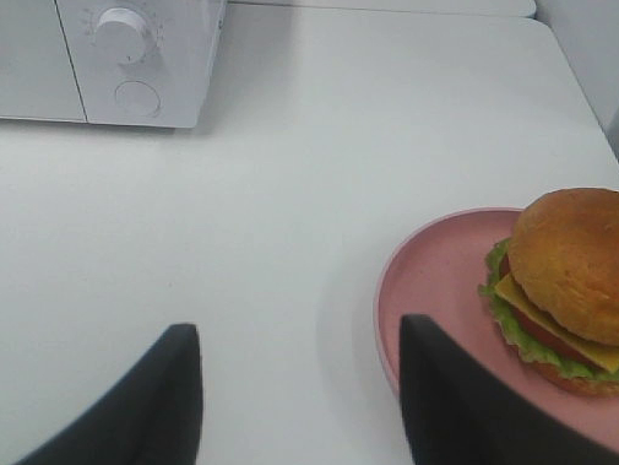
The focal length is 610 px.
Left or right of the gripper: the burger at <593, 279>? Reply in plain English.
Compared with the jaws, the burger at <593, 279> is off to the right.
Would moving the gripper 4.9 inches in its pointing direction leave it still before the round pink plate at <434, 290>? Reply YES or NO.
YES
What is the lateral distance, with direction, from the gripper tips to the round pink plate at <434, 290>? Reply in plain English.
The TCP must translate sideways to align with the round pink plate at <434, 290>, by 4.0 inches right.
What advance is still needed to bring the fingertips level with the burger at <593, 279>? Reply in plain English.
The axial distance from the jaws to the burger at <593, 279> is 7.8 inches.
